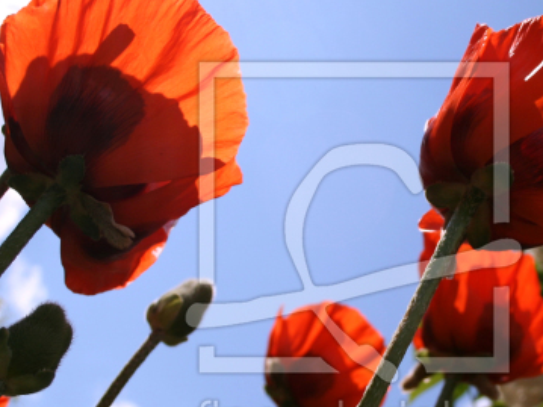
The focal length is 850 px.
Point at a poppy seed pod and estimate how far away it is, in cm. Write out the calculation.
Position in the image: (31, 350)
Edge pixels: (5, 394), (62, 307)
Size in pixels = sqrt((62 - 5)^2 + (394 - 307)^2) = 104 px
True size ≈ 3.5 cm
Depth = focal length * true size / size in pixels = 850 * 3.5 / 104 = 28.6 cm
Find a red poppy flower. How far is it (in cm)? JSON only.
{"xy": [120, 111], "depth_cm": 31.1}
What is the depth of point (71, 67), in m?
0.308
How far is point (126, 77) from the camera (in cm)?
31.3
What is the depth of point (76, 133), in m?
0.307
